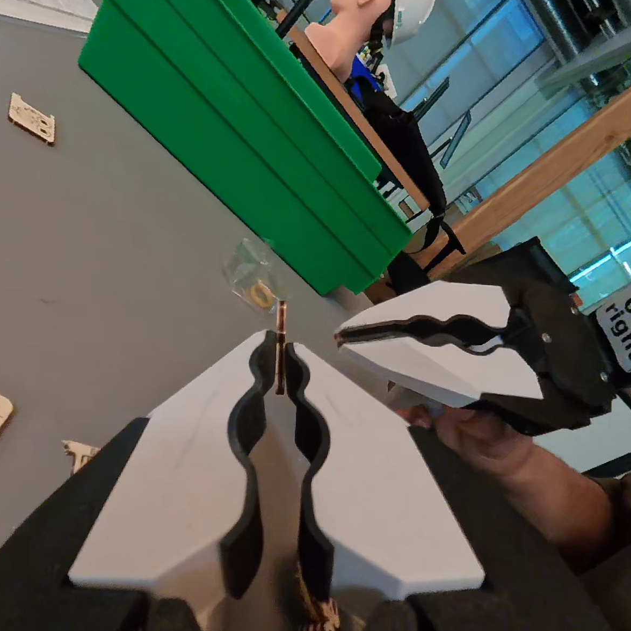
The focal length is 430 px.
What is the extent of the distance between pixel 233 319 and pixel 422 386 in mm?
139

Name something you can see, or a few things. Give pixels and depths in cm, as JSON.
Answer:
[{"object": "plastic bag", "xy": [253, 281], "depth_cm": 32.2}]

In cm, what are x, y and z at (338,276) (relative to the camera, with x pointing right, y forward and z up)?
(1.9, 42.0, 3.1)

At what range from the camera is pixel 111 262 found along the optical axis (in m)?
0.222

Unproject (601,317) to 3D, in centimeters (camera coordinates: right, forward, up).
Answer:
(15.5, 25.1, -0.4)

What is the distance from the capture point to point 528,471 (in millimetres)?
338

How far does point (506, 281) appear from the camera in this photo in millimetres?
242

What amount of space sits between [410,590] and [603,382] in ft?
0.716

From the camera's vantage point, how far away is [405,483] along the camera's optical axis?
78mm

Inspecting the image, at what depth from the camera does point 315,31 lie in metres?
1.535

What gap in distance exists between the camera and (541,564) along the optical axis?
0.064 meters

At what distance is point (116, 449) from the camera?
82 mm

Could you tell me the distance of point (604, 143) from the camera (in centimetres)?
245.5
